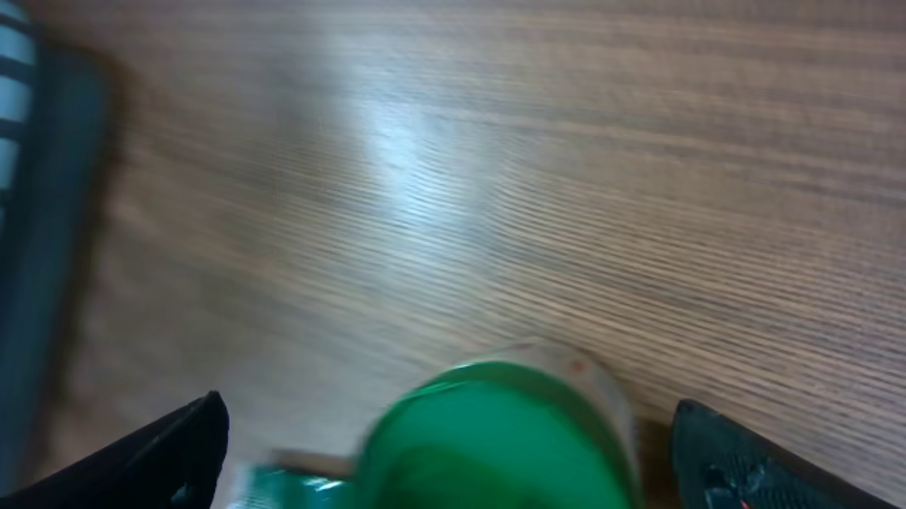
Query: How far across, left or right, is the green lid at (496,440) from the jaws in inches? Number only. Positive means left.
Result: -0.4
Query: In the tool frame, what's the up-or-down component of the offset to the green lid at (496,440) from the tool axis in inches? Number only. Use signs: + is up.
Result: -0.2
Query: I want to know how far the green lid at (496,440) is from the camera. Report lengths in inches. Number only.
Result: 3.8
